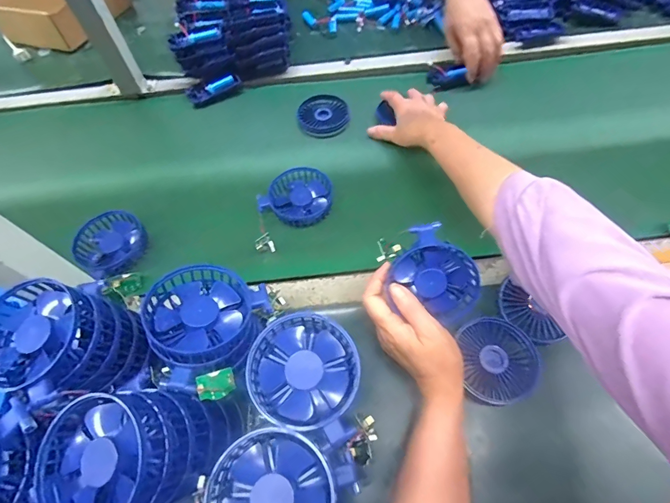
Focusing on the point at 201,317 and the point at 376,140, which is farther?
the point at 376,140

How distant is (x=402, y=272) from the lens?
0.38 m

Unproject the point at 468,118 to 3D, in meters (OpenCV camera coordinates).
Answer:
(0.241, -0.241, 0.666)

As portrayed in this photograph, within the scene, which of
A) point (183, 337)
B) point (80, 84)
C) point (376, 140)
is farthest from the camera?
point (80, 84)

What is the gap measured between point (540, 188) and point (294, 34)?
587 mm

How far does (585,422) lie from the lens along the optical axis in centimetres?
37.9

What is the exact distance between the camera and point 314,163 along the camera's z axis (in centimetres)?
61.4

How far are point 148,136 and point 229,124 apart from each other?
0.14 metres

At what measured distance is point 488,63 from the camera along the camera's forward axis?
2.043 feet

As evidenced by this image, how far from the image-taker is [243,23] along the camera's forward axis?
0.62 meters

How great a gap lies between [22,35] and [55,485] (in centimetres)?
86.1

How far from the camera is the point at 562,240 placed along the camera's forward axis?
0.32 m

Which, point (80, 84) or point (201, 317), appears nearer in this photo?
point (201, 317)

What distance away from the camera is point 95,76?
0.68 metres

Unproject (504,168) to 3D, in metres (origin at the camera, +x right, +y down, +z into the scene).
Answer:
(0.195, -0.096, 0.424)

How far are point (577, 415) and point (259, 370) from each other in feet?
1.08

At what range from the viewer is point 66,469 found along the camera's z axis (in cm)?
26.5

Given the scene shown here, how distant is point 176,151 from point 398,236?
402mm

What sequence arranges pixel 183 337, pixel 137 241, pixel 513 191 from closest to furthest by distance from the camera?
1. pixel 183 337
2. pixel 513 191
3. pixel 137 241

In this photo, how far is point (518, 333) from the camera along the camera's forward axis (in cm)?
40.5

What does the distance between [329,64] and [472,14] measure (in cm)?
25.1

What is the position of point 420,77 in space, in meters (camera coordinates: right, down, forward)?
(0.151, -0.308, 0.655)

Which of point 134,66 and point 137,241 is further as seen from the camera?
point 134,66
